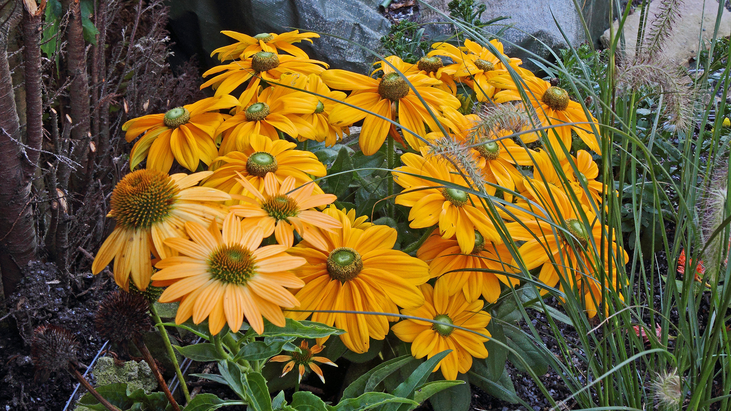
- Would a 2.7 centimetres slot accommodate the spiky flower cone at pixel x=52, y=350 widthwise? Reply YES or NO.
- NO
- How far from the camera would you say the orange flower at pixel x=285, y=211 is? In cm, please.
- 50.5 centimetres
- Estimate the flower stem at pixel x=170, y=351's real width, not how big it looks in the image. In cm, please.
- 0.4 centimetres
